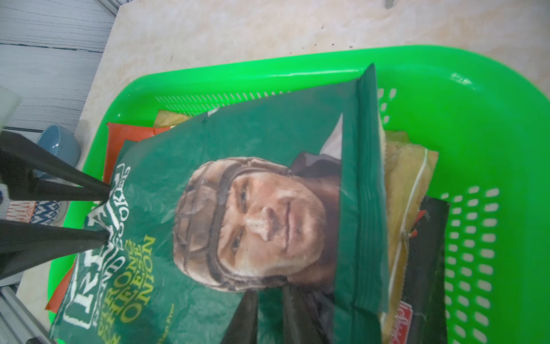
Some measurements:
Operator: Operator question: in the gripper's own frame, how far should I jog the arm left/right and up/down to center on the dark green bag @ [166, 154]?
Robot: 3.5 inches to the left, 1.4 inches up
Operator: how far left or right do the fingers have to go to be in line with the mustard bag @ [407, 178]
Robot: 3.2 inches to the right
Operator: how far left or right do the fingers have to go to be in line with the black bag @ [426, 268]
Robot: 3.3 inches to the right
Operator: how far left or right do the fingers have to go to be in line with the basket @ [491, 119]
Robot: 4.2 inches to the right
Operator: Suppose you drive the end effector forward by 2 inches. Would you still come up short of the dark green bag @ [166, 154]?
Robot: yes
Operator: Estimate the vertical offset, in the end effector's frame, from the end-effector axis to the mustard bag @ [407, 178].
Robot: 1.5 inches up
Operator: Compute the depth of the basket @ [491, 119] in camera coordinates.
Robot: roughly 3.7 inches
